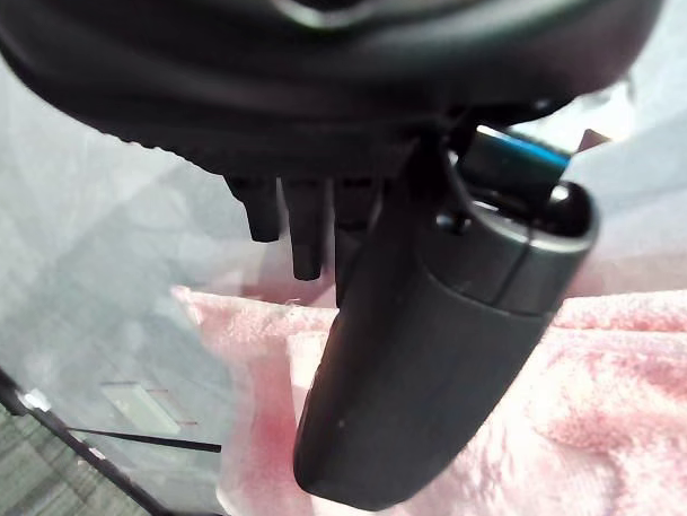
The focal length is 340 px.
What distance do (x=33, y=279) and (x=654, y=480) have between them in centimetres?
49.8

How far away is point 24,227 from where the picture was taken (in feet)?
1.009

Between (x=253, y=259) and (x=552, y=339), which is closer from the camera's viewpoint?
(x=552, y=339)

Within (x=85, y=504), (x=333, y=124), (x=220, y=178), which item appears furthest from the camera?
(x=85, y=504)

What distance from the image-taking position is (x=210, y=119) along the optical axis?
0.172 feet

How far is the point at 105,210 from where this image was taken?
0.835ft

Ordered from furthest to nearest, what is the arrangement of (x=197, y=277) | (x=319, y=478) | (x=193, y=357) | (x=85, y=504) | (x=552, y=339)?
(x=85, y=504) → (x=193, y=357) → (x=197, y=277) → (x=552, y=339) → (x=319, y=478)

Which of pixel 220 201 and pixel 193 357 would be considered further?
pixel 193 357

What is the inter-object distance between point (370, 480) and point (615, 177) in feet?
0.469

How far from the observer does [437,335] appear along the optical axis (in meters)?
0.055

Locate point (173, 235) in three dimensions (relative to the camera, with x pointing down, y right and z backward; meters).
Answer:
(-0.016, -0.122, -0.244)

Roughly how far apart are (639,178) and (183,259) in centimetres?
26.7

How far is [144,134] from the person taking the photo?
59mm

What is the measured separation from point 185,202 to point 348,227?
0.419ft

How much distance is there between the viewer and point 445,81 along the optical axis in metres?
0.044

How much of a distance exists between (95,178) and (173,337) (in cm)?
15.5

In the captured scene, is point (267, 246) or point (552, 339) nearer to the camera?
point (552, 339)

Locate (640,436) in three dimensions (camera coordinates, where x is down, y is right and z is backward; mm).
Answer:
(59, 98, -108)

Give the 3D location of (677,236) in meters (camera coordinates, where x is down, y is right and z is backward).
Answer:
(-0.009, 0.137, -0.136)

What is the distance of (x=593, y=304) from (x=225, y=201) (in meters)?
0.196

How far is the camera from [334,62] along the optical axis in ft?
0.140

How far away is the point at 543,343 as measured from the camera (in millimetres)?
134

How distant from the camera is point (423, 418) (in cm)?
6.3
